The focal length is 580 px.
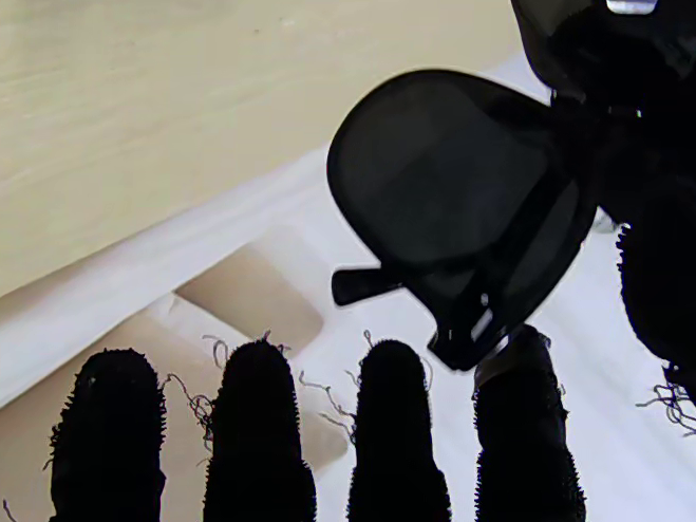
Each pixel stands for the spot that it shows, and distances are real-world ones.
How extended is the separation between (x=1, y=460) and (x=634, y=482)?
635 mm

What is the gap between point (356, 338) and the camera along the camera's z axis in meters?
0.581

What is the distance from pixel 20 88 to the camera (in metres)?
0.268

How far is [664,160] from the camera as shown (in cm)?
17.2

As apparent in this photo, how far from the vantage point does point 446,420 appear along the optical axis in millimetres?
579

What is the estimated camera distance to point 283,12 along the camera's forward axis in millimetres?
353

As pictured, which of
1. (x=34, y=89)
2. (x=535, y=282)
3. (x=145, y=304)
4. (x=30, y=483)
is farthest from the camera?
(x=145, y=304)

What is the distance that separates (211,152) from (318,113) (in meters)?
0.130

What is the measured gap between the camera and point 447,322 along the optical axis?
119 mm

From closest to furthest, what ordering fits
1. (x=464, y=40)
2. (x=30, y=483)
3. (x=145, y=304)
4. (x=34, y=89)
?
1. (x=34, y=89)
2. (x=30, y=483)
3. (x=145, y=304)
4. (x=464, y=40)

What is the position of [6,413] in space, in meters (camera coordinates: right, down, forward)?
(-0.253, 0.115, 0.449)

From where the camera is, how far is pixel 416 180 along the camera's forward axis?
0.130 meters

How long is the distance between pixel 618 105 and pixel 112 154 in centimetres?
29.5

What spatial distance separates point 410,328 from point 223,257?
206mm

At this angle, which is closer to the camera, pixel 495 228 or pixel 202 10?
pixel 495 228

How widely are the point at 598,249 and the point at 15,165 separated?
29.76 inches

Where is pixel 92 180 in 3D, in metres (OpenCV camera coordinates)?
(-0.157, -0.050, 0.375)

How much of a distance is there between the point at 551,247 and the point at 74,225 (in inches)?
14.36

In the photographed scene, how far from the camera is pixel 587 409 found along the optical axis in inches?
26.26

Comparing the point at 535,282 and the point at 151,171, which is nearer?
the point at 535,282

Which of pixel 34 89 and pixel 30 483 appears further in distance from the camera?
pixel 30 483

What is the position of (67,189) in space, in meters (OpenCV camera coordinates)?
(-0.167, -0.042, 0.364)

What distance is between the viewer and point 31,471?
0.437 metres
